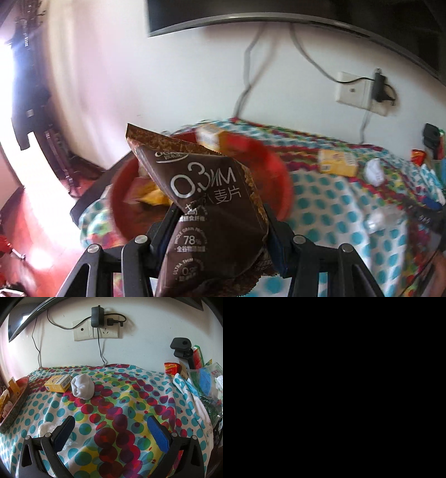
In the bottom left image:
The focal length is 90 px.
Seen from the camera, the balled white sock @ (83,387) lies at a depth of 180 mm.
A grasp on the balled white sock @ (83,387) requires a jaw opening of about 55 mm.
